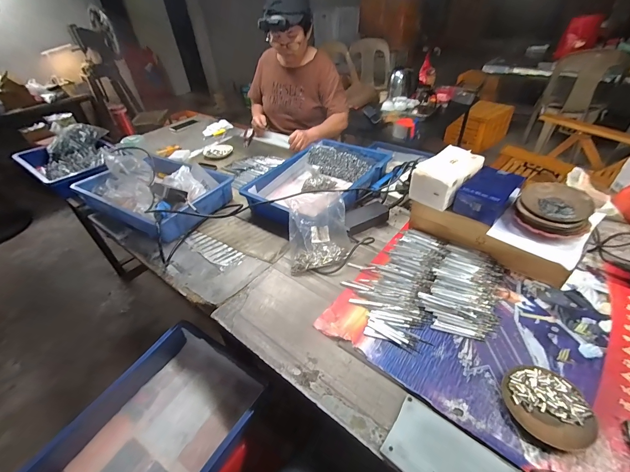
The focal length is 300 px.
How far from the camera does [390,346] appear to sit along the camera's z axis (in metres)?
0.54

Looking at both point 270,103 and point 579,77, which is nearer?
point 270,103

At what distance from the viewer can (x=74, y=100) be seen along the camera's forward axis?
196.7cm

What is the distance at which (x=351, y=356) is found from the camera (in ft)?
1.71

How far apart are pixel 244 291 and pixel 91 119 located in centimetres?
246.6

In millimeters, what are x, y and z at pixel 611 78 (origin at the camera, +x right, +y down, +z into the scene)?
(1705, -907, 1697)

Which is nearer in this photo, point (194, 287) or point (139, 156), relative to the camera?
point (194, 287)

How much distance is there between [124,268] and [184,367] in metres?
1.11

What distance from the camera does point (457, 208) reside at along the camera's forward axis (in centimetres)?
66.5

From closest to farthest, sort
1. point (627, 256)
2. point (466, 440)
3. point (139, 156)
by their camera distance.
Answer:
point (466, 440), point (627, 256), point (139, 156)

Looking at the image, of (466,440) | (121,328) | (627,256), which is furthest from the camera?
(121,328)

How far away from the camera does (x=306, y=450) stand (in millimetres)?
519

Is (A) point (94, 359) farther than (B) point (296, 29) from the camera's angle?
Yes

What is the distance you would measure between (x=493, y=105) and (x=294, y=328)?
2.46 metres

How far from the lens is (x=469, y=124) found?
234.9 cm

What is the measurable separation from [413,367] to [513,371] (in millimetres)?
152

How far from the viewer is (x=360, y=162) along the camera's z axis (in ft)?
3.05

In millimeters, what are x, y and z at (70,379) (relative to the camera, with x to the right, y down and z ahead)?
(-962, 566, 1163)

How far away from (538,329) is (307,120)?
1105 mm

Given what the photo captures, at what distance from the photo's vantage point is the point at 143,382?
25.77 inches

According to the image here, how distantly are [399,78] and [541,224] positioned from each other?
1540 mm

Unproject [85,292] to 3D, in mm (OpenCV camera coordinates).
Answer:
(-1067, 262, 1377)

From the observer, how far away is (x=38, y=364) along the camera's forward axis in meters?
1.18
